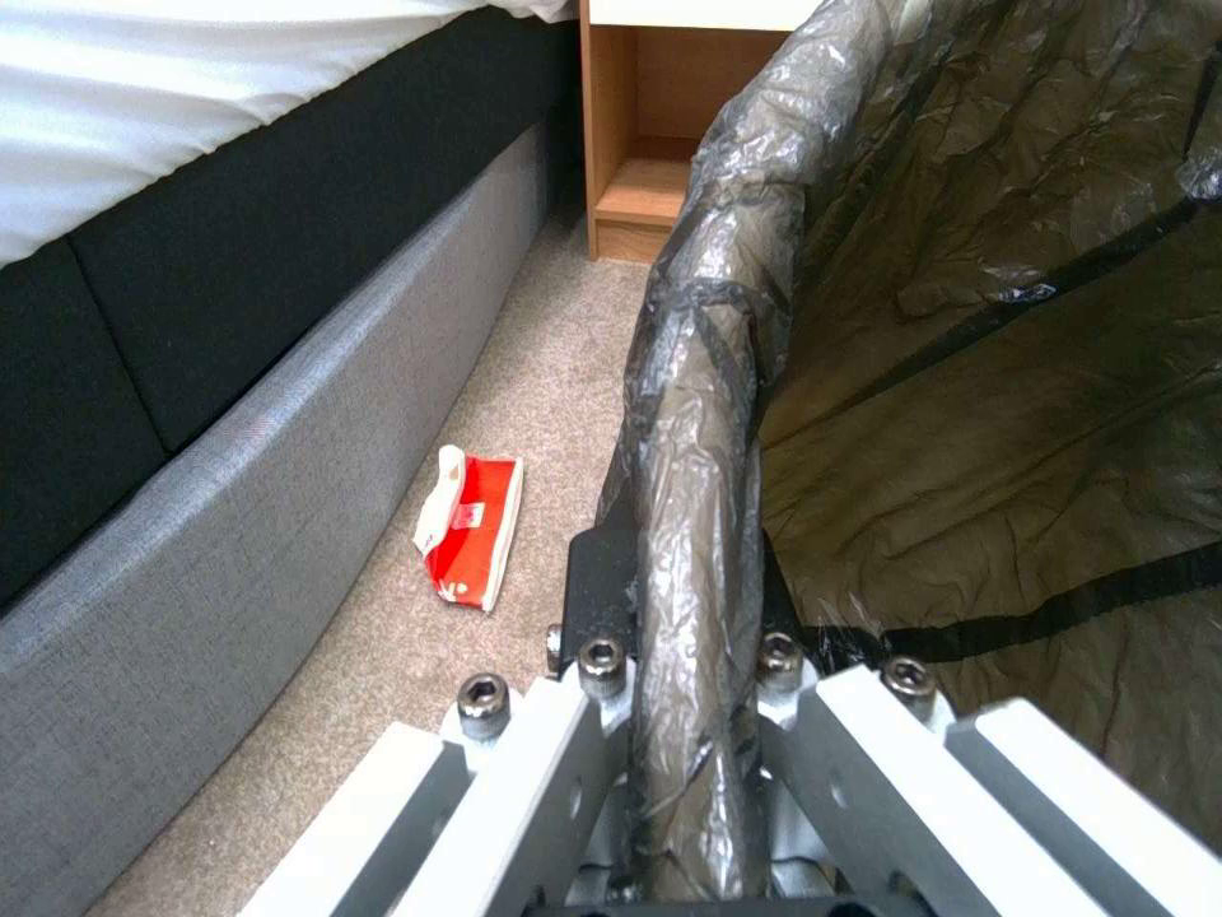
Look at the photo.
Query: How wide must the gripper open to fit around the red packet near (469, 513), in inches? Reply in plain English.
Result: The width across the red packet near (469, 513) works out to 3.8 in.
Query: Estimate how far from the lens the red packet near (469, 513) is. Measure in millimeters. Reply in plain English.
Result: The red packet near (469, 513) lies at roughly 653 mm from the camera.
